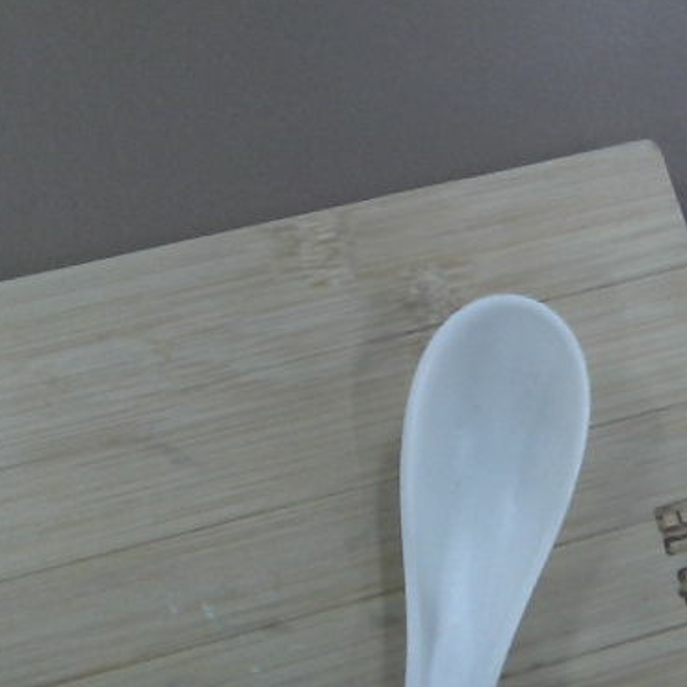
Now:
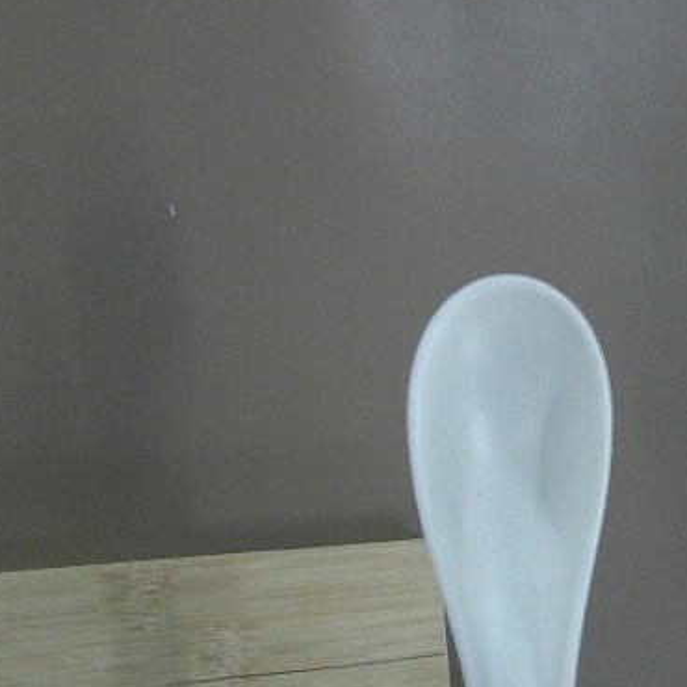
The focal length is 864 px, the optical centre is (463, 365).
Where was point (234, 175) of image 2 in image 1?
out of view
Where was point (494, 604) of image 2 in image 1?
moved
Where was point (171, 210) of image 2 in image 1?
out of view
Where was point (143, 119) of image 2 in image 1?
out of view
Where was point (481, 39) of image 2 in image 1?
out of view
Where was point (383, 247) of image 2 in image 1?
out of view
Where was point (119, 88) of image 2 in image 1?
out of view
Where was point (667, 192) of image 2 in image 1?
out of view
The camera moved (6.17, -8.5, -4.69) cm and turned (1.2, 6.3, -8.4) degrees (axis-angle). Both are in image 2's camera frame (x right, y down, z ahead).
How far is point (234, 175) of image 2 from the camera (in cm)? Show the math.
Match in image 1: out of view, so can't triangulate
Depth by eye: about 28.5 cm
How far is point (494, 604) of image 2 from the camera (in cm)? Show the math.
Match in image 1: it moved, so can't triangulate
Depth by eye: about 14.4 cm
